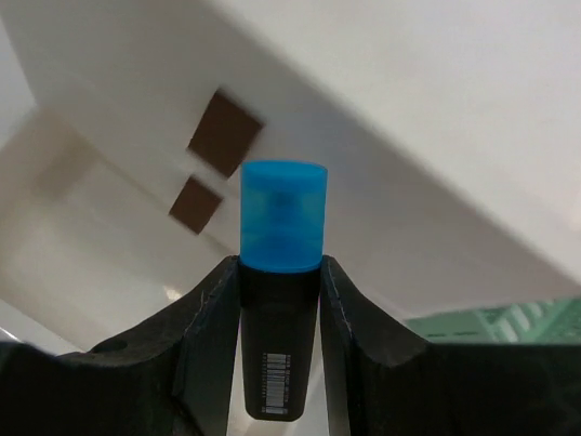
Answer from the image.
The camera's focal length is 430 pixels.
the blue-capped marker near (x=284, y=211) distance to camera:
12 centimeters
more distant: pixel (x=27, y=164) or pixel (x=541, y=167):
Pixel (x=27, y=164)
pixel (x=492, y=172) camera range:
14 centimeters
pixel (x=505, y=179) camera depth:
14 centimeters
measured depth of pixel (x=459, y=60):
16 centimeters
pixel (x=451, y=42) compared to pixel (x=364, y=344), nearer:
Pixel (x=364, y=344)
est. distance pixel (x=459, y=60) to the blue-capped marker near (x=284, y=211):
9 centimeters
